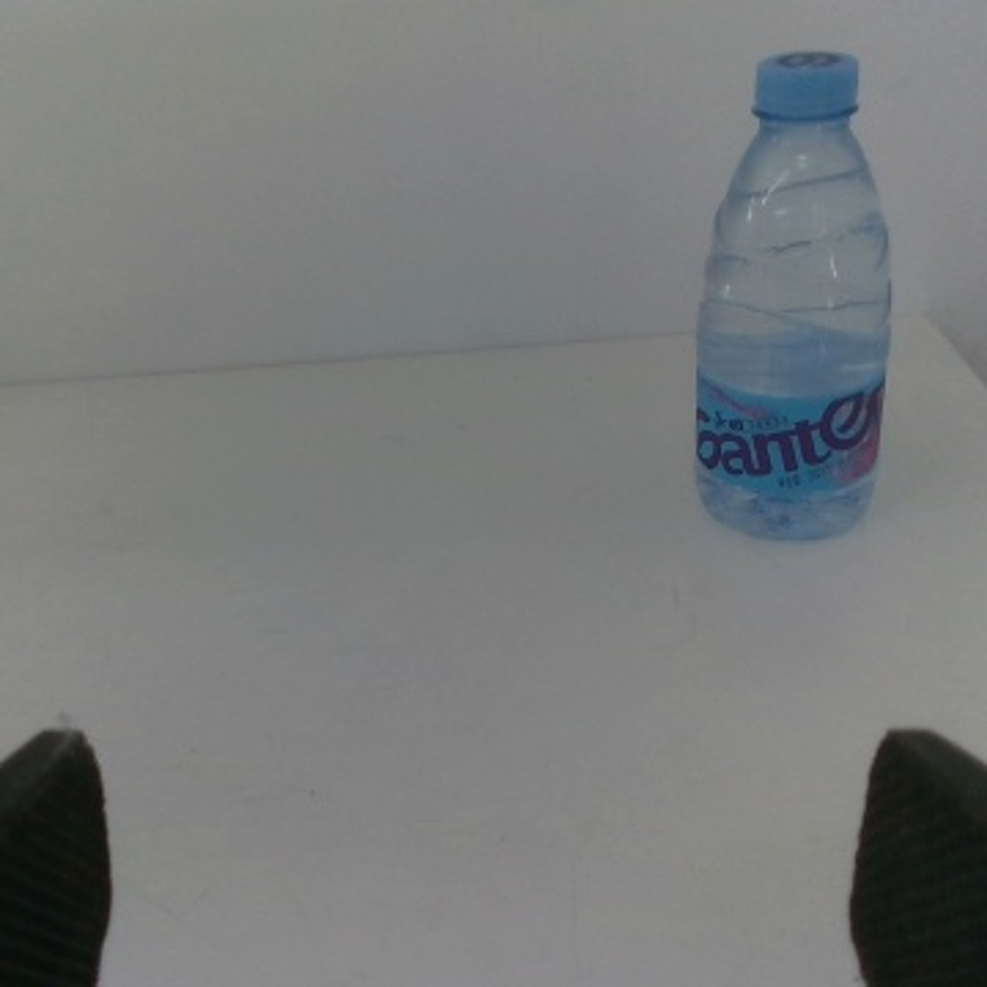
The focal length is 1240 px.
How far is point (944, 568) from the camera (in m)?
0.43
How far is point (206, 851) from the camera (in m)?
0.35
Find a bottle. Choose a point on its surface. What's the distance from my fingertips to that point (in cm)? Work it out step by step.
Where the fingertips would meet: pixel (485, 822), depth ≈ 11.9 cm
Bottle: pixel (796, 275), depth ≈ 40.4 cm
Ahead = object depth − fingertip depth = 40.4 − 11.9 = 28.5 cm
Right of the fingertips ≈ 11.7 cm
Down from the fingertips ≈ -10.2 cm
Straight-line distance = √(ahead² + right² + down²) = √(28.5² + 11.7² + (-10.2)²) = 32.5 cm
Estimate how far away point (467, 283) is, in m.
0.62
